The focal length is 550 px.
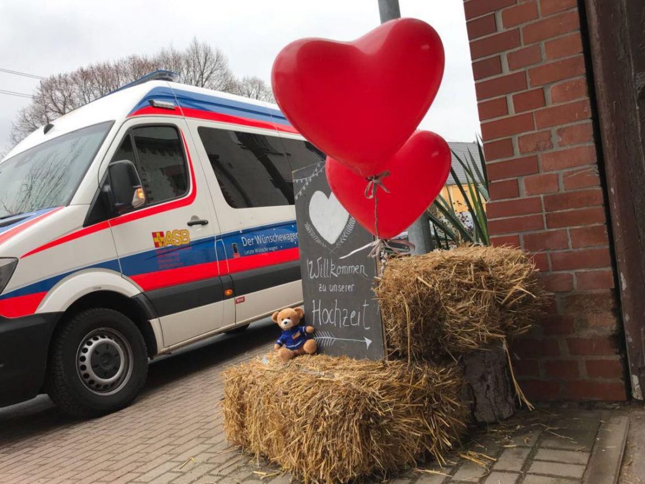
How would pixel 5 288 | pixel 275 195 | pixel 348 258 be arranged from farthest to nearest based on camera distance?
pixel 275 195 → pixel 5 288 → pixel 348 258

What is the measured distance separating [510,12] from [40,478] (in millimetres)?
3783

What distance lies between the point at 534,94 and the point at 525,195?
531 mm

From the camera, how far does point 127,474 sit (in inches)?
121

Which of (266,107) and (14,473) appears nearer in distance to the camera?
(14,473)

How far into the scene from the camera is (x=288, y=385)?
2570 mm

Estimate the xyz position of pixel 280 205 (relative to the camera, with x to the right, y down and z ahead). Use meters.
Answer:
(-0.49, -0.43, 6.44)

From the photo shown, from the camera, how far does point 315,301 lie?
3213 millimetres

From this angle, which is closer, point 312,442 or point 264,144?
point 312,442

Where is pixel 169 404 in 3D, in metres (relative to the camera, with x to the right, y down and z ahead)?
(-1.26, 1.34, 4.52)

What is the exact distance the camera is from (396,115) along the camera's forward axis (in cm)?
239

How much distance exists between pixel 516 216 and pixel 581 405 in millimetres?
1043

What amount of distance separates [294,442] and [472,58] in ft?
7.37

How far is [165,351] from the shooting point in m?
4.97

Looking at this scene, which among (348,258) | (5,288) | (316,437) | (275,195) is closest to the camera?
(316,437)

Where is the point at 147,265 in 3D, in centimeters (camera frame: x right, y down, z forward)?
(-152, 20, 478)

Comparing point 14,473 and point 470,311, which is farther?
point 14,473

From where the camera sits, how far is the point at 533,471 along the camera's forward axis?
7.49ft

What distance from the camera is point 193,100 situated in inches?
226

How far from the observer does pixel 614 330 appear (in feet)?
9.10

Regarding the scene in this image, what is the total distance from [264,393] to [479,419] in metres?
1.10

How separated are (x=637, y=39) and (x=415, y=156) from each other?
1.09 meters

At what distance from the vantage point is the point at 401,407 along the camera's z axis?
7.98 ft
